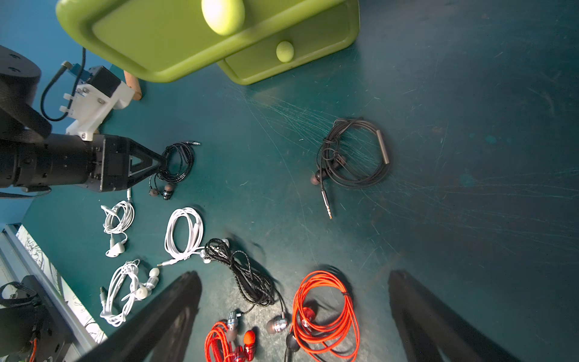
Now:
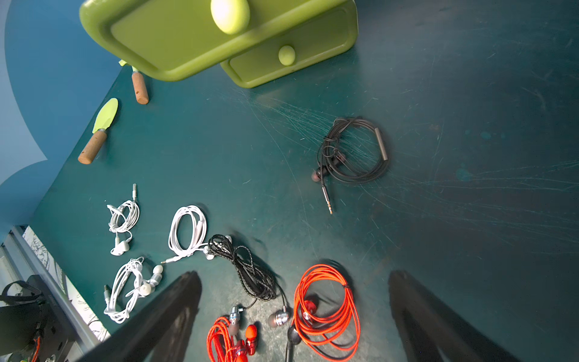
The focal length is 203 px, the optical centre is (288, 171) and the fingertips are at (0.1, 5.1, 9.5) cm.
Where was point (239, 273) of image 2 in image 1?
[236, 278]
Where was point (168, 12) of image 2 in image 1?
[155, 10]
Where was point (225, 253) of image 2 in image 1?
[222, 257]
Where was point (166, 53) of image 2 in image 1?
[156, 54]
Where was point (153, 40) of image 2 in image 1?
[140, 40]
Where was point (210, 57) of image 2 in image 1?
[203, 58]
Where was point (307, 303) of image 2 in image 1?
[305, 310]
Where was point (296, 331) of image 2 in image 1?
[295, 339]
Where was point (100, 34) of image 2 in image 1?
[81, 34]
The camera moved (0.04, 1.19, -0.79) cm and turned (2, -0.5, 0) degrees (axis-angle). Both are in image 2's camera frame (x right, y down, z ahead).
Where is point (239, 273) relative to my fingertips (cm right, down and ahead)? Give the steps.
In image 1: (236, 278)
Lens distortion: small
With the camera's turn undone = (236, 278) rotated by (-2, 0.5, 0) degrees = (237, 287)
Parallax in y = 287 - 273 = 14 px
Pixels from centre = 287 - 171 = 116 px
Depth = (focal length * move down - pixels from centre * move ahead) / parallax = (203 * 1.19 - 116 * (-0.79)) / 14 = (241.57 - (-91.64)) / 14 = 333.21 / 14 = 23.8 cm
Right of the camera: about -5.9 cm
Down from the camera: about 11.2 cm
Offset = (right, down, depth) - fingertips = (-5.9, 11.2, 23.8) - (0.1, 5.1, 9.5) = (-6.0, 6.1, 14.3) cm
Between the fingers? no
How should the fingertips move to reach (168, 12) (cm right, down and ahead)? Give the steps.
In image 1: (155, 10)
Lens distortion: small, but non-square pixels can throw off triangulation
Depth: about 13.5 cm
Right of the camera: about -8.1 cm
Down from the camera: about -9.9 cm
Offset = (right, down, depth) - fingertips = (-8.1, -9.9, 13.5) - (0.1, 5.1, 9.5) = (-8.2, -15.0, 4.0) cm
Between the fingers? no
